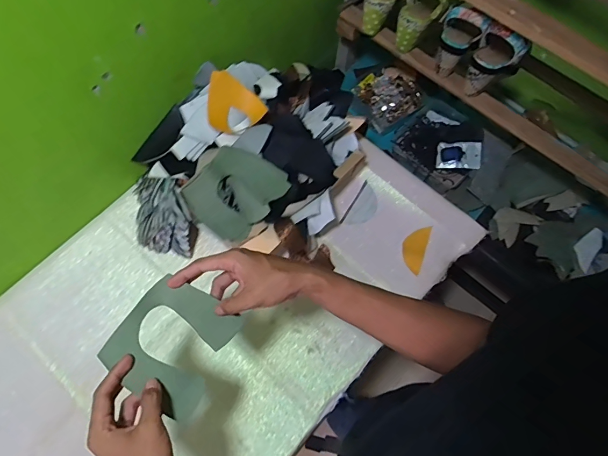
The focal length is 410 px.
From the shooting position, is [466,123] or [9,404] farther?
[466,123]

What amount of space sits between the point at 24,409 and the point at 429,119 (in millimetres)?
1070

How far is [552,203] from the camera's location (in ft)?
3.216

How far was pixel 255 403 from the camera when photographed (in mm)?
740

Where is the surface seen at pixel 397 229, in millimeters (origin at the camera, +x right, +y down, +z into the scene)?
(196, 4, 865)

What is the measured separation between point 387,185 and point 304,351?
38.7cm

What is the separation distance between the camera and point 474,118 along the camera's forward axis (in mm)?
1012

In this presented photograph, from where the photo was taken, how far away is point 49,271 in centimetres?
82.2

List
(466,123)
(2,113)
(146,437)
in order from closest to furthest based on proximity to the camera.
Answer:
(146,437) → (2,113) → (466,123)

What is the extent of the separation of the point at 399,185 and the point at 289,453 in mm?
558

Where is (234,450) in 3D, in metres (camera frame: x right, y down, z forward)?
(-0.120, 0.384, 0.711)

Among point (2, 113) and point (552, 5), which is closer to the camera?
point (2, 113)

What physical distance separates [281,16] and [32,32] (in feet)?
1.761

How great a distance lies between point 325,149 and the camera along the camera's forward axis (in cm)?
79.0

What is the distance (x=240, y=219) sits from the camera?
0.738 metres

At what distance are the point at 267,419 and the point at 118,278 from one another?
396 mm

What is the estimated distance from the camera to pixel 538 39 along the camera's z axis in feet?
2.165

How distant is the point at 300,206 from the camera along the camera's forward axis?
0.758m

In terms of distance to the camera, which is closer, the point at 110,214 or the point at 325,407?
the point at 325,407

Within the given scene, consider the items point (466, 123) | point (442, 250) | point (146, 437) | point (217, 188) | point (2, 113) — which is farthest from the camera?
point (466, 123)

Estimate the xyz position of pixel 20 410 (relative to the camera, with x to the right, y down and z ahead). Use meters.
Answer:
(-0.503, 0.323, 0.723)

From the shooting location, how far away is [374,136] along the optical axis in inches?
42.88

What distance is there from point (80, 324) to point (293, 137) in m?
0.532
